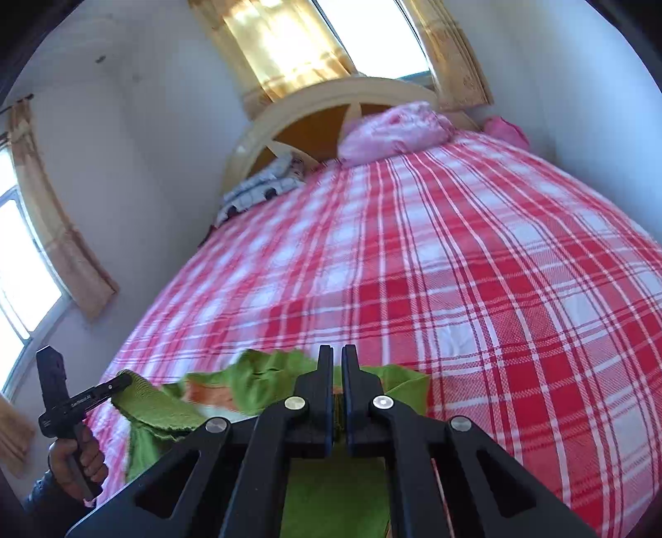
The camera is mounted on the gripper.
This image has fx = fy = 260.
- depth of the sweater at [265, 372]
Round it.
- Depth: 32 centimeters.
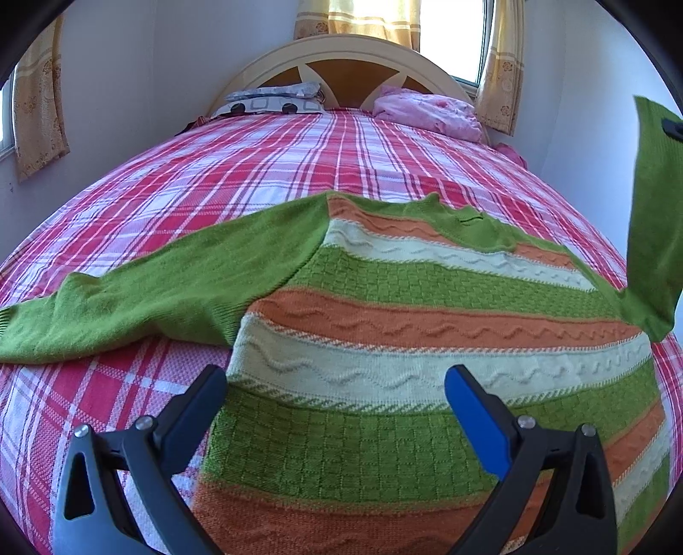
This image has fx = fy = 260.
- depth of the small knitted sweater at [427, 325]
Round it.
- Depth: 16 centimeters.
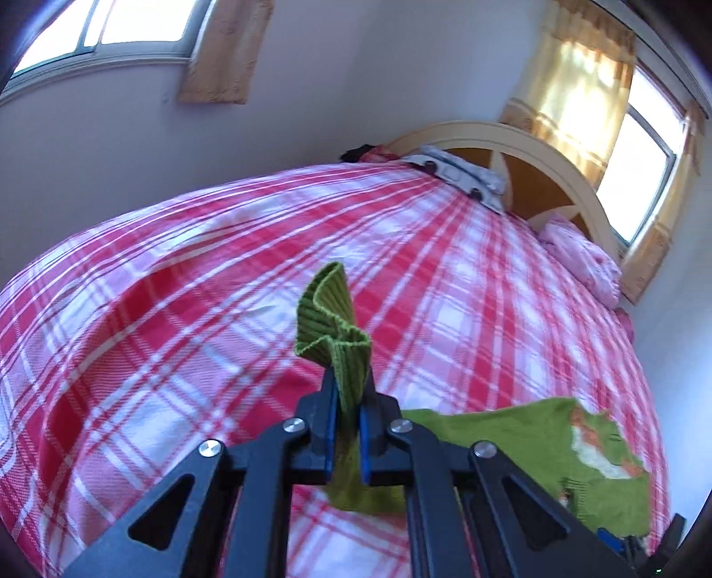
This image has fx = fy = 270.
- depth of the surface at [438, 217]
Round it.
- Depth: 70 centimeters.
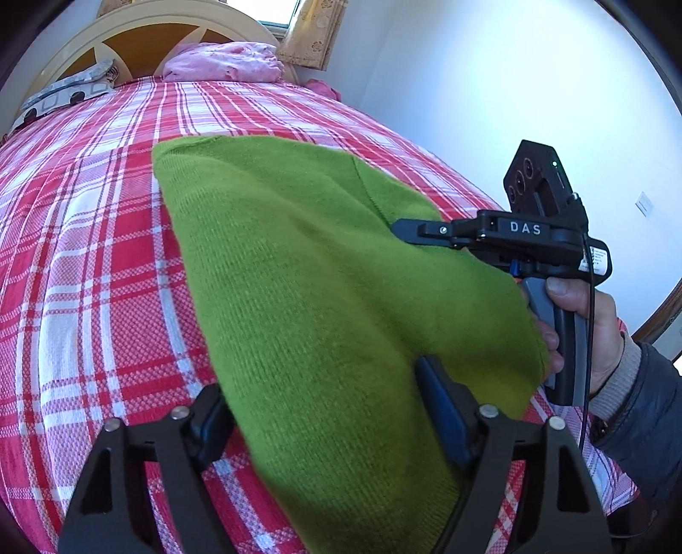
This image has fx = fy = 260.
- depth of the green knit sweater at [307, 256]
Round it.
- Depth: 11 centimeters.
